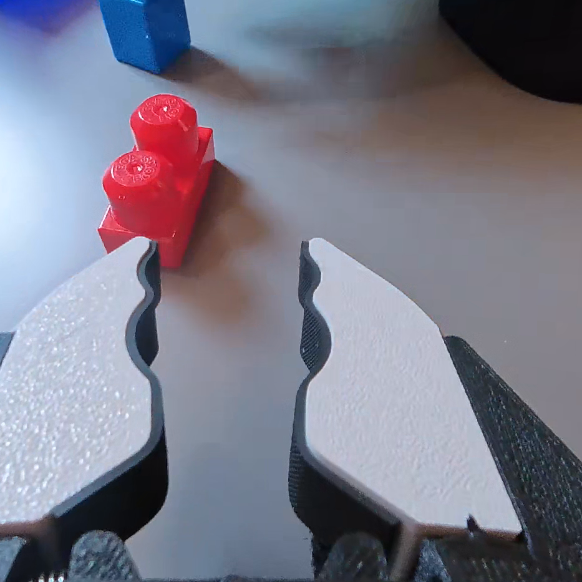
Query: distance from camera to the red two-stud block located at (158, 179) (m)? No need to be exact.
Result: 0.17 meters
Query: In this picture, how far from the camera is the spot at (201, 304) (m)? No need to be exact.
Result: 0.19 meters
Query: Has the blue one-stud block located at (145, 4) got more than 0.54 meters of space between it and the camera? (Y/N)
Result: N
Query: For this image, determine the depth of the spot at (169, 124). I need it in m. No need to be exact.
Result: 0.19 meters
